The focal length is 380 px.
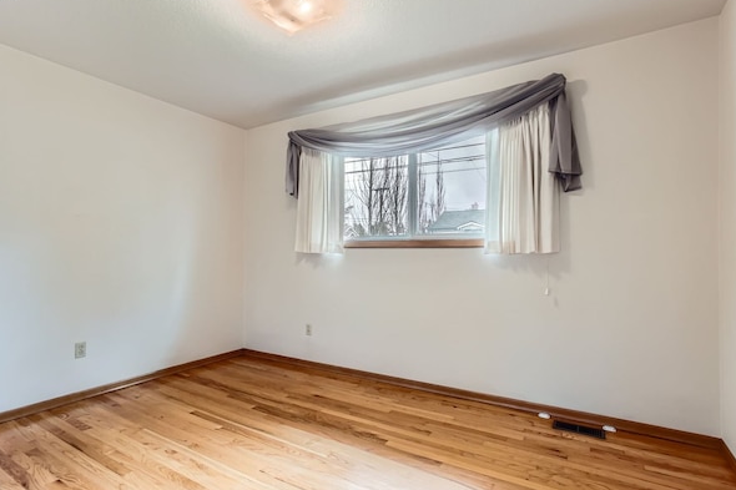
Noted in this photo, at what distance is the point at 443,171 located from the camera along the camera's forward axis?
302 cm

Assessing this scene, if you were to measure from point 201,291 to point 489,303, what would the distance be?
2.65 meters

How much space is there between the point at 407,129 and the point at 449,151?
377 mm

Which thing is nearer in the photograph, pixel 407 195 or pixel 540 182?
pixel 540 182

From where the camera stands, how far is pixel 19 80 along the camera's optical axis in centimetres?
246

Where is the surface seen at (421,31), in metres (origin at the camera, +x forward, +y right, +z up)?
(2.31, 0.32, 1.28)

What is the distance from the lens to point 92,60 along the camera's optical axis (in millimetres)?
2601

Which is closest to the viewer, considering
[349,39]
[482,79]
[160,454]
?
[160,454]

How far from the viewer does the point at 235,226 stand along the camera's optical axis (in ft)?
13.2

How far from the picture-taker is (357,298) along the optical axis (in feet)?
11.0

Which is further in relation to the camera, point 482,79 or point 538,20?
point 482,79

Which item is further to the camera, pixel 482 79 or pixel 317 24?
pixel 482 79

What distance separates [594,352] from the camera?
2429 mm

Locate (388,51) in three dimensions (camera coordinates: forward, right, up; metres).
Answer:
(2.53, 0.13, 1.28)

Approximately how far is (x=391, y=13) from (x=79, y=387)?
3.28m

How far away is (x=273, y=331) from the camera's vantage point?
3.86 metres

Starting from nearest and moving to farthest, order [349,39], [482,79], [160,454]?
[160,454]
[349,39]
[482,79]

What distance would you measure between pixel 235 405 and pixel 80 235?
1698mm

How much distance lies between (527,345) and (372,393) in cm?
119

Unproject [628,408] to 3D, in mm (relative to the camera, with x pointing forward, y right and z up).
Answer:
(2334, 1566, -985)

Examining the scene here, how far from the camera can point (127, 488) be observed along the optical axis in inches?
66.5

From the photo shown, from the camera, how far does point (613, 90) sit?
7.92 feet

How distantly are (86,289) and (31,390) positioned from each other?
724mm
